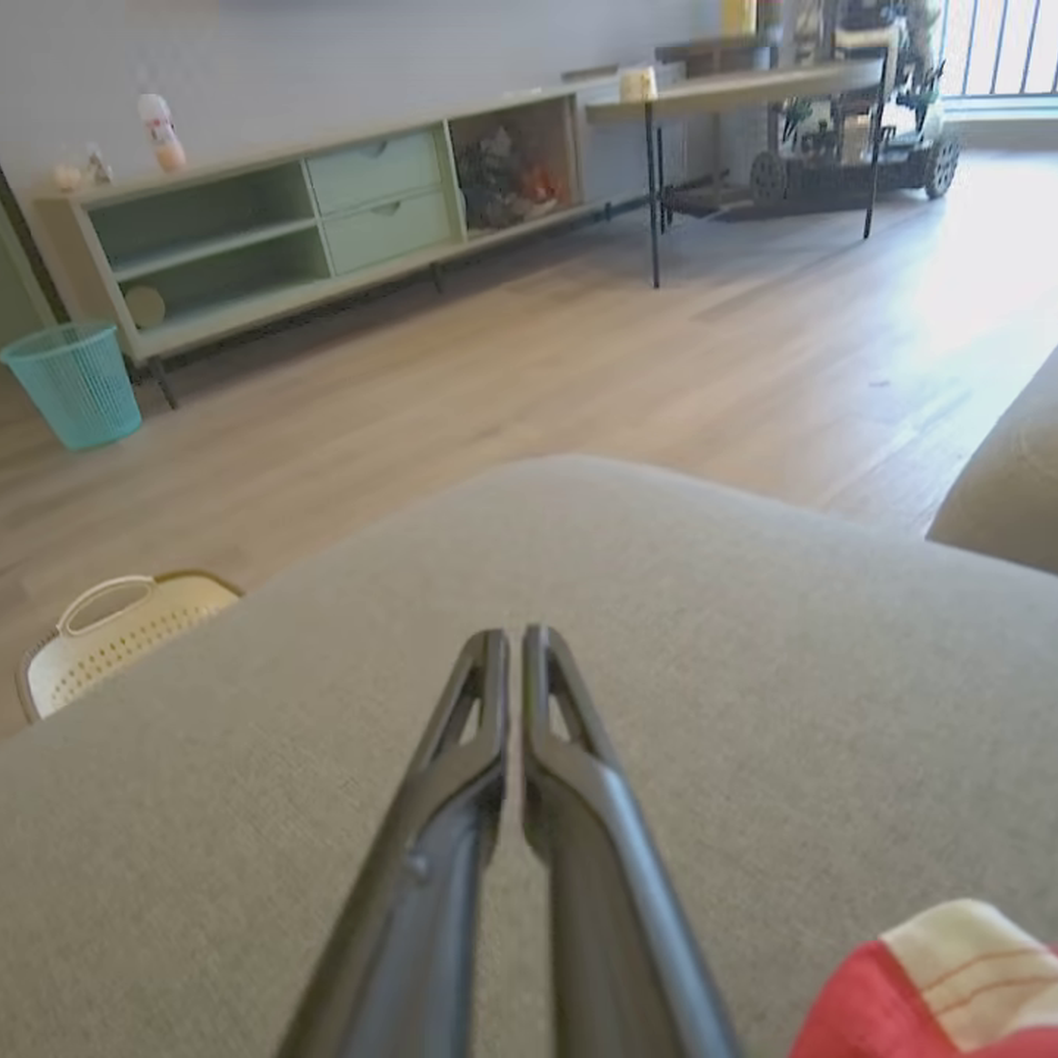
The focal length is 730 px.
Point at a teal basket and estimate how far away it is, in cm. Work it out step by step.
Location: (66, 357)
Edges: (32, 399), (125, 372)
Size in the image = sqrt((125 - 32)^2 + (399 - 372)^2) = 97 px
True size ≈ 21.9 cm
Distance from the camera = focal length * true size / size in the image = 730 * 21.9 / 97 = 164.8 cm
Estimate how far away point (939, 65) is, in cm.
233.7
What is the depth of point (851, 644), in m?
0.291
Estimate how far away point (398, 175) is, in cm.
199.9
